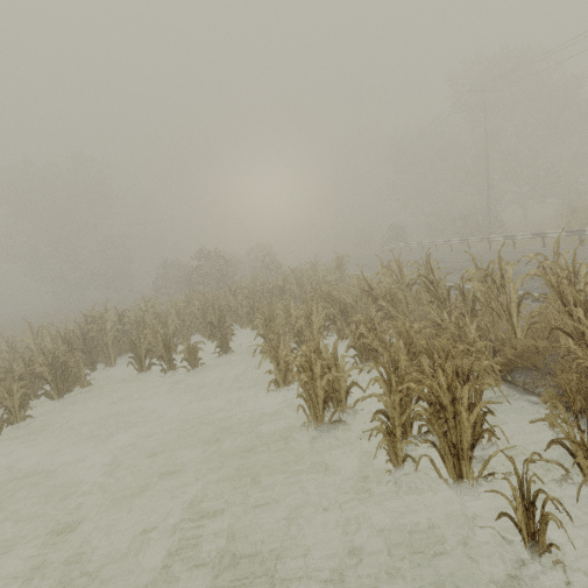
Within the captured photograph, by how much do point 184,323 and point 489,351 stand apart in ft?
36.2

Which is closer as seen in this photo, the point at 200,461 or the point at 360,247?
the point at 200,461

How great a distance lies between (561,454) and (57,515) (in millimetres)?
7375

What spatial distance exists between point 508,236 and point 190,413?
1903 cm

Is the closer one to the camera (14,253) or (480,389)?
(480,389)

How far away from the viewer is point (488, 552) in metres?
3.81

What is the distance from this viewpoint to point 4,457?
8514 millimetres

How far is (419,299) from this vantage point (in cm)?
977

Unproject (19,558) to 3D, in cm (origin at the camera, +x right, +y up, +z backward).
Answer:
(-368, -355, -543)

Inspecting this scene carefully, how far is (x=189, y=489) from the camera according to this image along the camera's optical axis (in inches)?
240

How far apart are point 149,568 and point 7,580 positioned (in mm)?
1941

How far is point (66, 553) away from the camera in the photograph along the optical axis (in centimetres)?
530

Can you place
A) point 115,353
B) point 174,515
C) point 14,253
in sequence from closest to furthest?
point 174,515, point 115,353, point 14,253

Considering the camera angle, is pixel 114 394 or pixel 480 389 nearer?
pixel 480 389

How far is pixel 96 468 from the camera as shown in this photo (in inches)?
294

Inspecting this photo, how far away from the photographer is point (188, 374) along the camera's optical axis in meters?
10.8

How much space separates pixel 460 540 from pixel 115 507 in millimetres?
5002

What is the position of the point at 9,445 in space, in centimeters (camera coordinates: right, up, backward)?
(-639, -340, -899)

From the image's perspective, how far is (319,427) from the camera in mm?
5944

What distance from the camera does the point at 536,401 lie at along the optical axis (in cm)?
535

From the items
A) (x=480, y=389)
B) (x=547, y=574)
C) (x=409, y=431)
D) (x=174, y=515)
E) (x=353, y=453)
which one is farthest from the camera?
(x=353, y=453)
